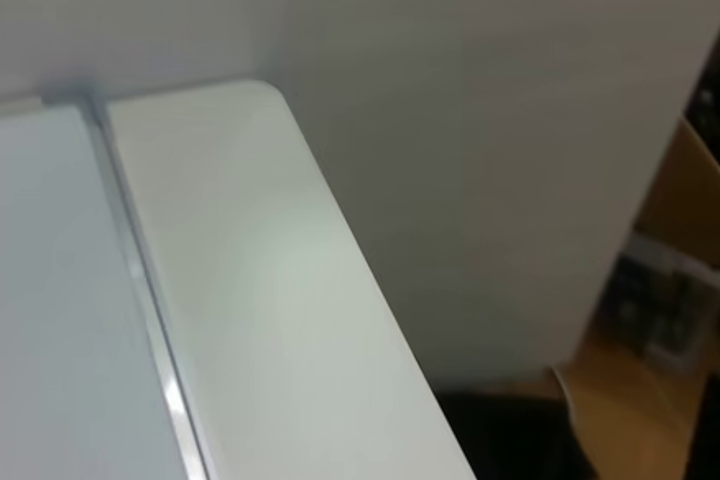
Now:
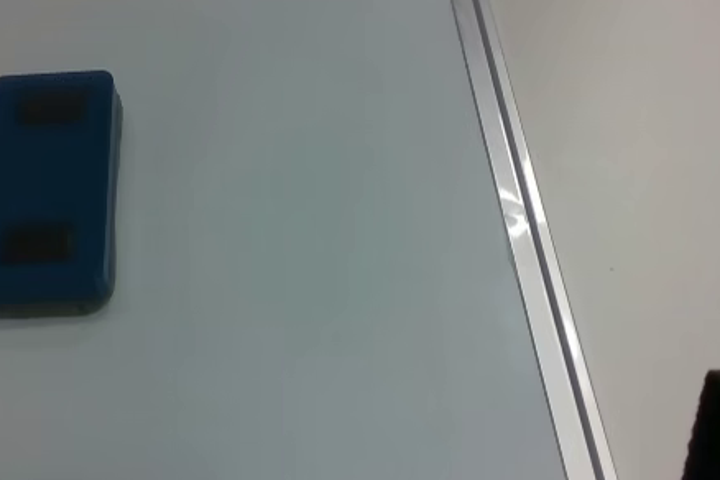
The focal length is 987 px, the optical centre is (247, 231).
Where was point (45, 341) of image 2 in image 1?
out of view
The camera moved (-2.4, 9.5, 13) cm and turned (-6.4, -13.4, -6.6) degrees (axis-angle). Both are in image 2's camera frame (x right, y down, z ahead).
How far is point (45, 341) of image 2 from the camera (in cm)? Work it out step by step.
In image 1: out of view, so can't triangulate
Depth by eye: about 38.6 cm
